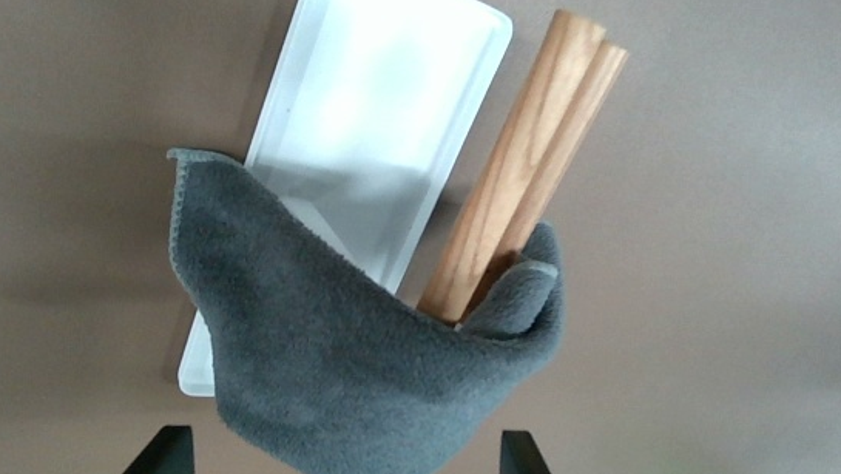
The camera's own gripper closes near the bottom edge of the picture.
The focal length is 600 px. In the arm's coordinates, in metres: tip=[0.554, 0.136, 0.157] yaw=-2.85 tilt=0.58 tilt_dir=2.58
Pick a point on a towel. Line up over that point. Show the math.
Towel: at (355, 388)
Where the gripper would land: (301, 369)
Error right in the image ≈ 0.014 m
Error up in the image ≈ 0.001 m
Image right, in the arm's axes = (cos(yaw), sin(yaw)) = (cos(-2.85), sin(-2.85)) = (-0.958, -0.287)
Image up, in the arm's axes = (-sin(yaw), cos(yaw)) = (0.287, -0.958)
Move = error right × image right + error up × image up = 0.014 × (-0.958, -0.287) + 0.001 × (0.287, -0.958) = (-0.013, -0.005) m
Goal = tip + move = (0.554, 0.136) + (-0.013, -0.005) = (0.541, 0.131) m
Length of the move = √((-0.013)² + (-0.005)²) = 0.014 m
Lined up before the move (within 0.02 m)? 0.014 < 0.02, so yes
